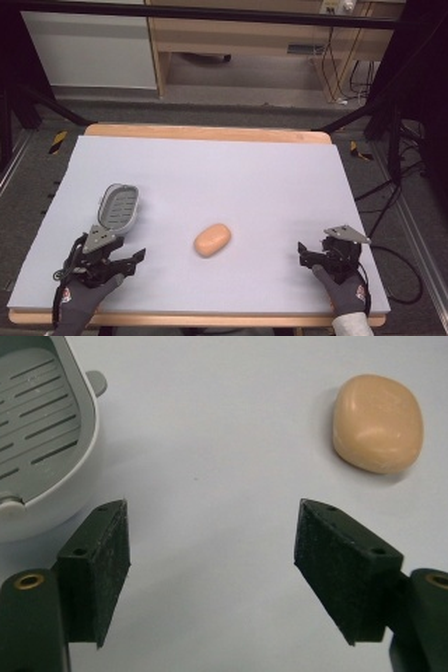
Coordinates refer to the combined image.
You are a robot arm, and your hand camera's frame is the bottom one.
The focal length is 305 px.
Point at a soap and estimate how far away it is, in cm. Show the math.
Location: (377, 422)
Edges: (332, 424), (423, 424)
Size in the image = 423 − 332 = 91 px
True size ≈ 5.9 cm
Depth = focal length × true size ÷ size in the image = 305 × 5.9 ÷ 91 = 19.8 cm
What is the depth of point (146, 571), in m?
0.149
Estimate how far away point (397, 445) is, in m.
0.186
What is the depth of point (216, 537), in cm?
16.2
